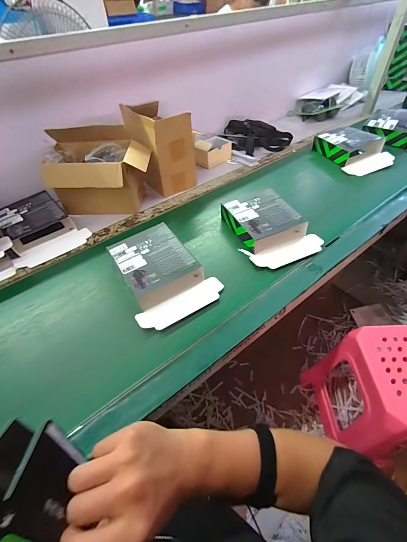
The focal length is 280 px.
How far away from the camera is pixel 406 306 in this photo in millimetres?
1455

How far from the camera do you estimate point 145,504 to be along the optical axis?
0.732 feet

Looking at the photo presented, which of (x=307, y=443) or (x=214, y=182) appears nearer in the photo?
(x=307, y=443)

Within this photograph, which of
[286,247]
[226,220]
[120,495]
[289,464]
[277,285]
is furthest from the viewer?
[226,220]

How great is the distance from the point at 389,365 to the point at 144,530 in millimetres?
818

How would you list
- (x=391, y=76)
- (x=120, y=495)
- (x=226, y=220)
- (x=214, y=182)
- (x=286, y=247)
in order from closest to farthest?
(x=120, y=495), (x=286, y=247), (x=226, y=220), (x=214, y=182), (x=391, y=76)

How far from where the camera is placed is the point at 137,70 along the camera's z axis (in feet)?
3.108

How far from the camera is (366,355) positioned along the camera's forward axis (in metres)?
0.810

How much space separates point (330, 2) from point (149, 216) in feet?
4.385

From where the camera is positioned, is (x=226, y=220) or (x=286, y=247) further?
(x=226, y=220)

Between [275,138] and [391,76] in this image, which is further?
[391,76]

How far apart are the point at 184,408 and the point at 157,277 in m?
0.819

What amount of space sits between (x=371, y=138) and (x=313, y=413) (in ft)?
3.630

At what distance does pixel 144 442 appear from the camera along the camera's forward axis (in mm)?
256

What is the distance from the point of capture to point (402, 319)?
1387 millimetres

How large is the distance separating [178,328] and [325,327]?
1.092 m

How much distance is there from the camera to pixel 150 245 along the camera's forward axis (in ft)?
2.168

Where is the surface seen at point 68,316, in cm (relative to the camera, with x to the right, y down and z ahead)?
(-29.7, 10.2, 60.8)

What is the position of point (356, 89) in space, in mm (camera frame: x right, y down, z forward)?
(799, -949, 1437)

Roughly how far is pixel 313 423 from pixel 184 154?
1142mm

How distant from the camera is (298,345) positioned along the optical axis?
1365 millimetres

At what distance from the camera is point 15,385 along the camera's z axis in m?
0.513

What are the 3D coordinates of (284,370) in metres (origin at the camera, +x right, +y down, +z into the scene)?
(0.381, 0.464, 1.290)
